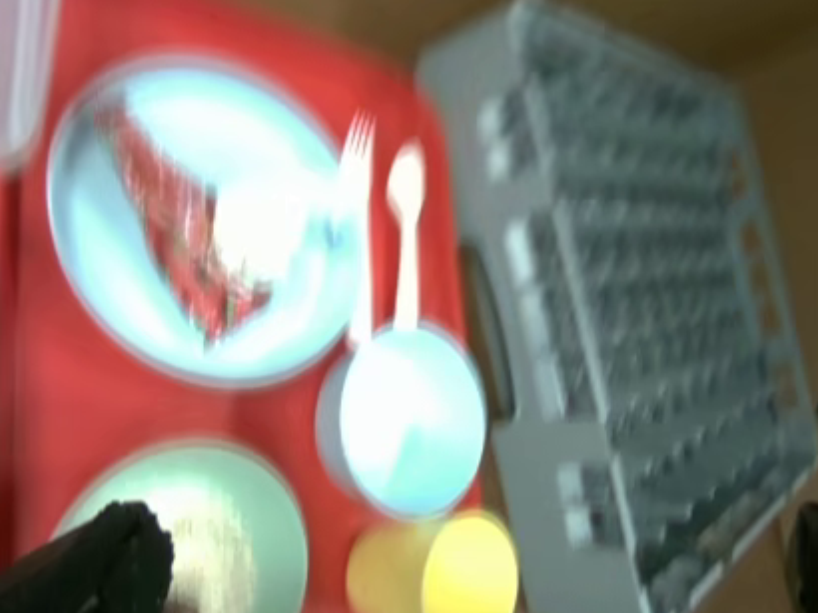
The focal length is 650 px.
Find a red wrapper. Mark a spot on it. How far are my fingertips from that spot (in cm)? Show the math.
Where the fingertips would meet: pixel (472, 535), depth ~ 9.5 cm
Red wrapper: pixel (172, 200), depth ~ 34.0 cm
Ahead = object depth - fingertip depth = 34.0 - 9.5 = 24.5 cm
Right of the fingertips ~ -16.1 cm
Down from the fingertips ~ -8.9 cm
Total distance = sqrt(ahead**2 + right**2 + down**2) = sqrt(24.5**2 + (-16.1)**2 + (-8.9)**2) = 30.6 cm
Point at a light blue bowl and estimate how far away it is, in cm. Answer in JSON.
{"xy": [218, 116], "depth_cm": 38.7}
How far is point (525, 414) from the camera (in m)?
0.50
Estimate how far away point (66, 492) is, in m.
0.29
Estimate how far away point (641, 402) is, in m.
0.64
